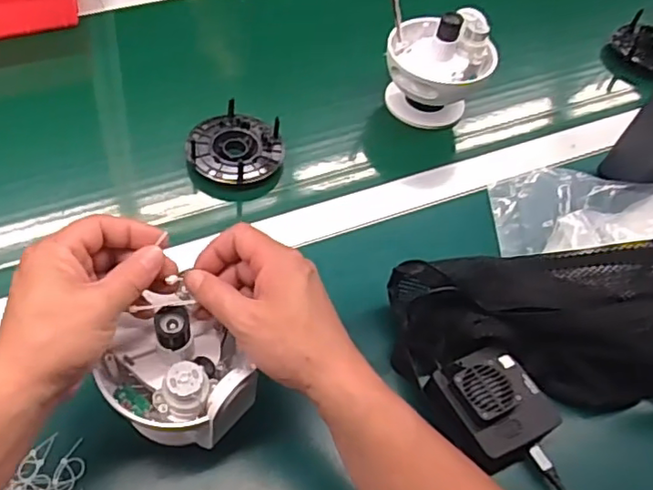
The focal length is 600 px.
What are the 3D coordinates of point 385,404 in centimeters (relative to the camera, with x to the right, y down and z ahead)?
(3.3, 9.5, 36.1)

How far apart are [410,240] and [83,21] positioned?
1.769ft

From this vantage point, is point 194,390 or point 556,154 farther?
point 556,154

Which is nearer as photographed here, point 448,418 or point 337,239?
point 448,418

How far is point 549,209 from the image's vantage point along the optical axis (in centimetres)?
61.9

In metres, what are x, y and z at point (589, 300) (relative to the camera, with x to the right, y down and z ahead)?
(0.196, 0.042, 0.486)

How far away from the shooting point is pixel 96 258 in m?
0.377

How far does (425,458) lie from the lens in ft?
1.149

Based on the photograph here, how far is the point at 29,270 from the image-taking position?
333mm

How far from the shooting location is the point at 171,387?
1.243 feet

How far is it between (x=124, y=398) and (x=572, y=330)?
346 millimetres

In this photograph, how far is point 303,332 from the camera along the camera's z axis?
14.36 inches

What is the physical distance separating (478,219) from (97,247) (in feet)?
1.268

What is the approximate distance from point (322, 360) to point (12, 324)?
182 mm

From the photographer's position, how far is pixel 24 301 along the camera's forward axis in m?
0.325

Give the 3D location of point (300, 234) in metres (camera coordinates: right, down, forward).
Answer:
(-0.027, -0.010, 0.601)

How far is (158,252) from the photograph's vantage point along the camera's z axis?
38.1 centimetres

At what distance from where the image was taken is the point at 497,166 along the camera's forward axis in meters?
0.748

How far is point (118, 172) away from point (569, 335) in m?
0.754

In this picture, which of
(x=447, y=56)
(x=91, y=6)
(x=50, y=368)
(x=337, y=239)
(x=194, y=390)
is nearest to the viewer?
(x=50, y=368)

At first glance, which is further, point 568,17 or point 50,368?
point 568,17

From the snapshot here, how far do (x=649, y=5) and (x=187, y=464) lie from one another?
794 millimetres

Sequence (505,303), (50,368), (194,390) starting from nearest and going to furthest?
(50,368), (194,390), (505,303)
